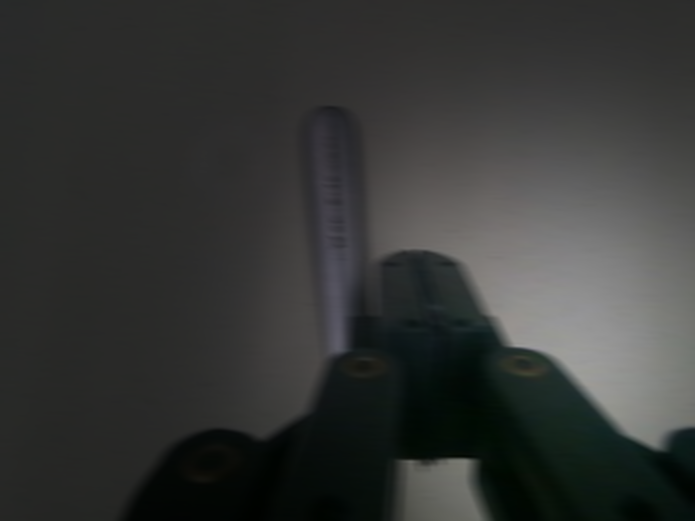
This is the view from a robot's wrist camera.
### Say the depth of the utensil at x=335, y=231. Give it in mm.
122 mm

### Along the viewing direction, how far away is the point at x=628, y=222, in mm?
120 mm

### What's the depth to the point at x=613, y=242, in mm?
120 mm

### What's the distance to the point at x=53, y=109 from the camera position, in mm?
130 mm

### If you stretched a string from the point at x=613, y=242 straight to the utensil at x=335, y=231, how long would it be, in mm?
73 mm

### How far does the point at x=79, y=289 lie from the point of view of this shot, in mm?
124 mm

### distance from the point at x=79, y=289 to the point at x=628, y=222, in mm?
144 mm

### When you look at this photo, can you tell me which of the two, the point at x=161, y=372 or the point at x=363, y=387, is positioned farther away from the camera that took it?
the point at x=161, y=372

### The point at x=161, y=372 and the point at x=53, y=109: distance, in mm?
77 mm

